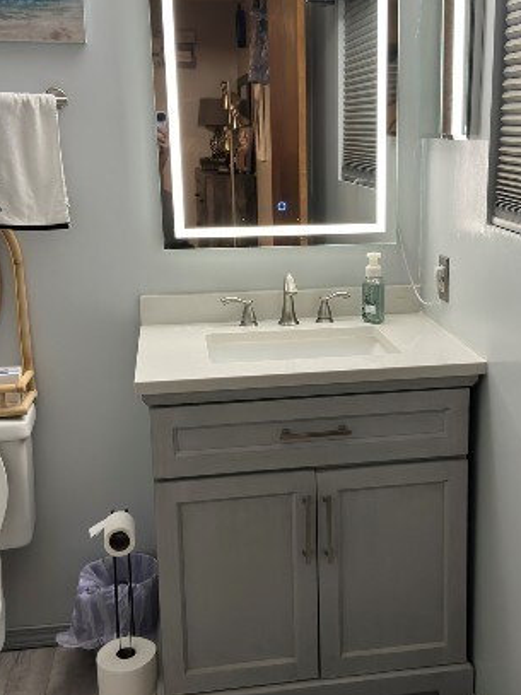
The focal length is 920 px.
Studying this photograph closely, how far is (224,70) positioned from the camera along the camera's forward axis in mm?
2392

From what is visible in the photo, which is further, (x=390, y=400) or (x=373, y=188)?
(x=373, y=188)

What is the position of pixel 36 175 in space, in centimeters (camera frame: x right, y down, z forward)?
(-55, -43, 234)

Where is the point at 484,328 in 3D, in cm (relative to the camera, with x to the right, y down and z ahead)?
(50, -4, 203)

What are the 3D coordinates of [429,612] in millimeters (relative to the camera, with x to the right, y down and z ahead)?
(406, 635, 2195)

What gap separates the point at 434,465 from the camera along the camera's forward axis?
212 cm

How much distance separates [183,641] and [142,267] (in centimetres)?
97

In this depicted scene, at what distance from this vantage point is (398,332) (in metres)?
2.37

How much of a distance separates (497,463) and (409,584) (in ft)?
1.30

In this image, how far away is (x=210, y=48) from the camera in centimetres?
237

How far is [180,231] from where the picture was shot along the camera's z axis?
8.11 feet

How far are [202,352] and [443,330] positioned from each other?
623 mm

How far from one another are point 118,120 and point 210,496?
1001 millimetres

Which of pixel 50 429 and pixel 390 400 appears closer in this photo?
pixel 390 400

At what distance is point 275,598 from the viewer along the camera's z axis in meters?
2.14

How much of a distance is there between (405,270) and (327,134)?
435 millimetres

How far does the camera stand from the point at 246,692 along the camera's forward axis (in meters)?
2.17

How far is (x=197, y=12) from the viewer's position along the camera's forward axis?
92.6 inches

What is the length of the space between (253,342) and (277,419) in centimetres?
41

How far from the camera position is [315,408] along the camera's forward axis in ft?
6.72

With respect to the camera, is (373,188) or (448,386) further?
(373,188)
